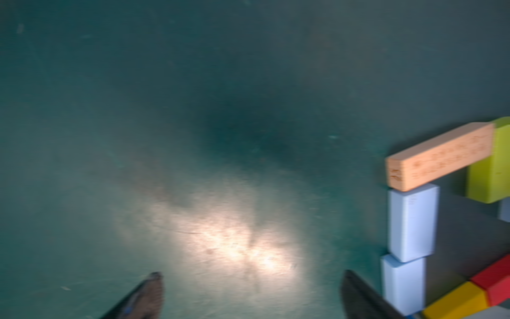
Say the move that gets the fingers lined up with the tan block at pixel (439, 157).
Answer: 137 millimetres right and 34 millimetres up
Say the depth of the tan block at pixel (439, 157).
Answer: 131 millimetres
